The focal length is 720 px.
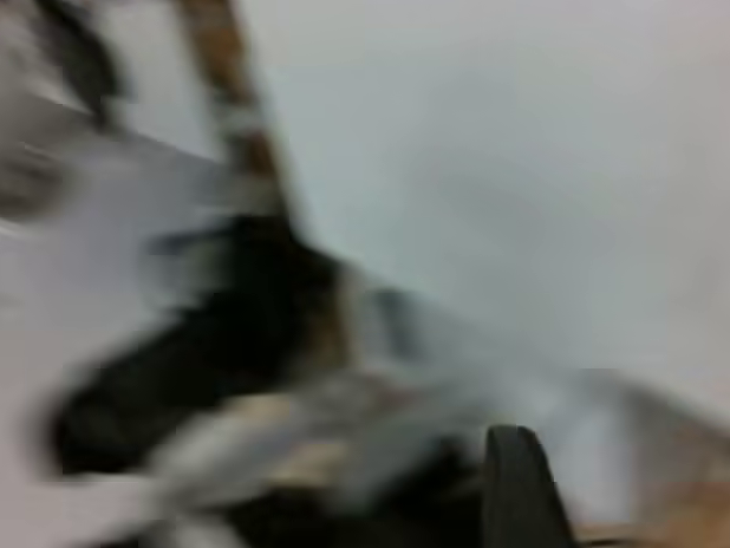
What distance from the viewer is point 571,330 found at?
0.568 metres

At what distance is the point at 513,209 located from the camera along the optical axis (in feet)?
1.826

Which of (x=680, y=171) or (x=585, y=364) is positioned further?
(x=585, y=364)

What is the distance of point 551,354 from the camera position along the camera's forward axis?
609mm

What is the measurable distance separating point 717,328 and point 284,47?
48.2cm

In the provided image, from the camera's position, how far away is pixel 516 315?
619mm

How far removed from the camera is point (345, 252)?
835 mm

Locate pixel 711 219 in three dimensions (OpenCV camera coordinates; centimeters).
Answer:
(20.0, -3.2, 42.1)

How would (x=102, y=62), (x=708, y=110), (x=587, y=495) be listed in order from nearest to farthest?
1. (x=708, y=110)
2. (x=587, y=495)
3. (x=102, y=62)

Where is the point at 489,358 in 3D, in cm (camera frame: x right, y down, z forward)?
(12.1, 8.2, 70.0)

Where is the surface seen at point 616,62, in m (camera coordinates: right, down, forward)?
(0.145, -0.123, 0.421)

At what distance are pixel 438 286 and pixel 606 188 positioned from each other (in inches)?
9.95

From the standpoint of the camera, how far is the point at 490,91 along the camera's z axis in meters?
0.516

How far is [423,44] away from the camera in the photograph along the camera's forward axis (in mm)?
549

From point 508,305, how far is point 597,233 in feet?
0.454

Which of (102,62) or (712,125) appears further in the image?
(102,62)

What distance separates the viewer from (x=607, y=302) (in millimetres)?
520

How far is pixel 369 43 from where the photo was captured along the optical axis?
60.4 centimetres

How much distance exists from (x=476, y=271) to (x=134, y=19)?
36.97 inches

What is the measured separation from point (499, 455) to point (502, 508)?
15 millimetres

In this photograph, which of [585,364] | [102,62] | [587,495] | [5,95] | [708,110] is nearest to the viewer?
[708,110]

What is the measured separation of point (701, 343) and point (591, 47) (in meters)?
0.199

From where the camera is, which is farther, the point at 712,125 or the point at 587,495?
the point at 587,495
